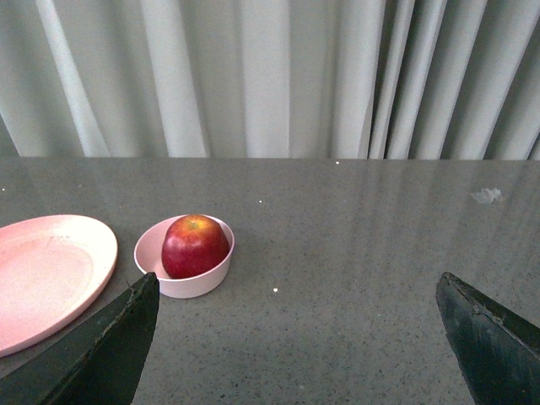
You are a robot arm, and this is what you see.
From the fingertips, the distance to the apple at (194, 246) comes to 29 centimeters.
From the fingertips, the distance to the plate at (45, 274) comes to 44 centimeters.
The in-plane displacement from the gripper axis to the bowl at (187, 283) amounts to 10 centimeters to the left and 19 centimeters down.
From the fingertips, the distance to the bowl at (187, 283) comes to 29 centimeters.
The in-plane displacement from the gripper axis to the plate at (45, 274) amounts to 30 centimeters to the left and 22 centimeters down.
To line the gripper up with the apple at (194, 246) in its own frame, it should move 9 centimeters to the left and 16 centimeters down.
